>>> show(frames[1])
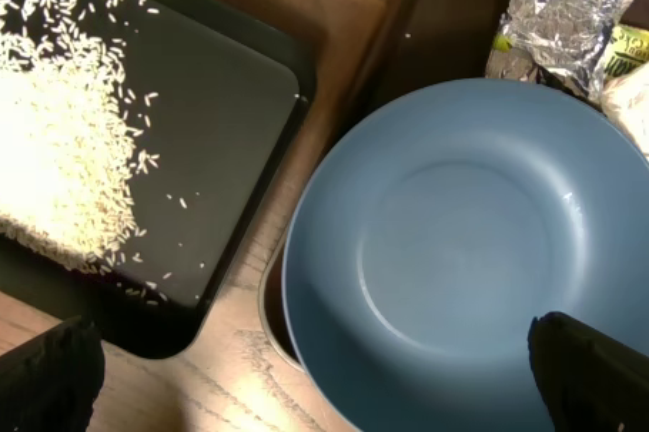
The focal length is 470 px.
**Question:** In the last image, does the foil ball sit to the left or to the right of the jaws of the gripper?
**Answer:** right

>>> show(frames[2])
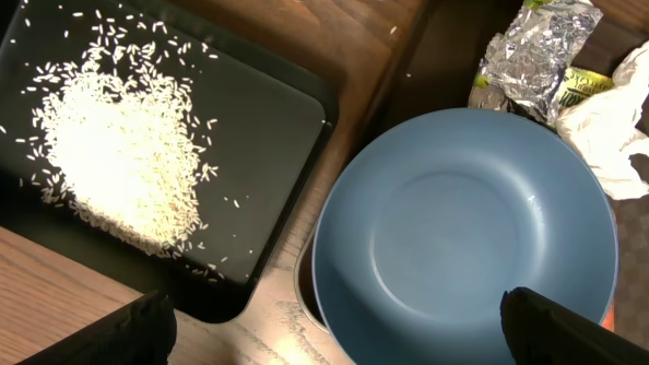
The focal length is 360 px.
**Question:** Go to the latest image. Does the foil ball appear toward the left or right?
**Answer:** right

